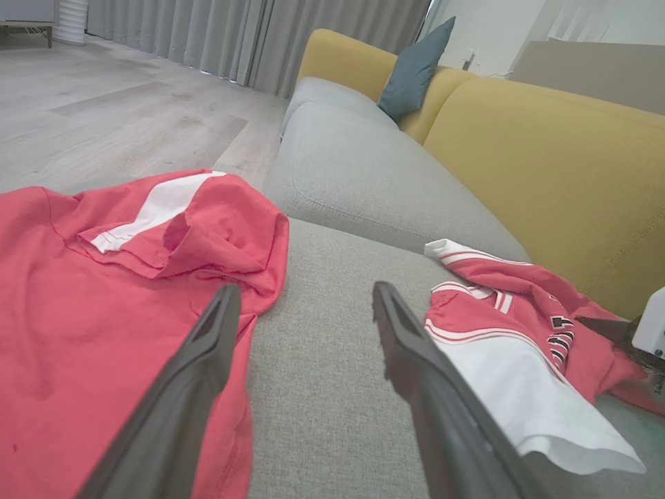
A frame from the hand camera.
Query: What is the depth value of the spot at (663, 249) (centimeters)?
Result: I'd say 61.1 centimeters.
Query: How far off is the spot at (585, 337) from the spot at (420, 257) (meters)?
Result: Straight line: 0.194 meters.
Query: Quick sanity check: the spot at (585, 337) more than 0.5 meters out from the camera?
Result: No.
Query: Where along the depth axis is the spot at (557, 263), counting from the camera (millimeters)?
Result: The camera is 730 millimeters from the spot at (557, 263).
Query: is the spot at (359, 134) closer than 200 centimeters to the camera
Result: Yes.
